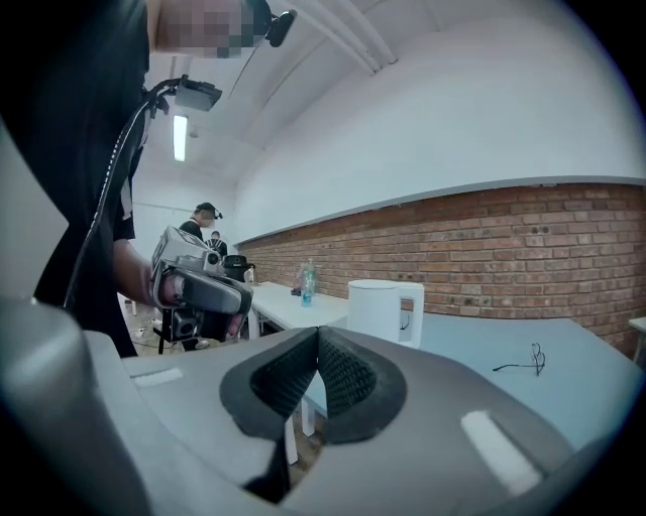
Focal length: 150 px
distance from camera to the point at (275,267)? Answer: I'd say 80.1 in.
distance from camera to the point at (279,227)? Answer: I'd say 67.9 in.
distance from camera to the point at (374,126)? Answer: I'd say 35.0 in.
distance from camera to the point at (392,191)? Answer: I'd say 32.3 in.
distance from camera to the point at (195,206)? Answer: I'd say 109.2 in.
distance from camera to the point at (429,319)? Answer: I'd say 25.8 in.
